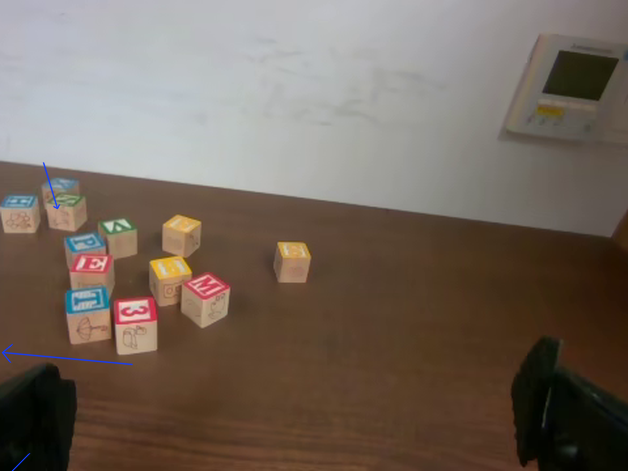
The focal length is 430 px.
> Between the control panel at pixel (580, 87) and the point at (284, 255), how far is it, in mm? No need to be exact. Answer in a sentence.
The Euclidean distance from the point at (284, 255) to the control panel at pixel (580, 87) measures 460 millimetres.
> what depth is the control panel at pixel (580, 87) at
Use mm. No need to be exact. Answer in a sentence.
The control panel at pixel (580, 87) appears at a camera distance of 584 millimetres.
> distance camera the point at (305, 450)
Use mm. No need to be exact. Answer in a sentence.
Seen from the camera, the point at (305, 450) lies at a depth of 274 millimetres.
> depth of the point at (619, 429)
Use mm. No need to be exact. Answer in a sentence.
In this image, the depth of the point at (619, 429) is roughly 70 millimetres.
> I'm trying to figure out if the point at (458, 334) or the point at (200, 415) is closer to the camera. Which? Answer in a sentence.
Measured from the camera, the closer of the point at (458, 334) and the point at (200, 415) is the point at (200, 415).
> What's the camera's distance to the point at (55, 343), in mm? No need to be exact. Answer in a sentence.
The camera is separated from the point at (55, 343) by 304 millimetres.
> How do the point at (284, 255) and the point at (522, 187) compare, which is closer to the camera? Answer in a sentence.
Checking the point at (284, 255) against the point at (522, 187), the one with less depth is the point at (284, 255).
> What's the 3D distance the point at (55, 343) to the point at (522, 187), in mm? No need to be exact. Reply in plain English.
Straight-line distance, the point at (55, 343) to the point at (522, 187): 636 millimetres.
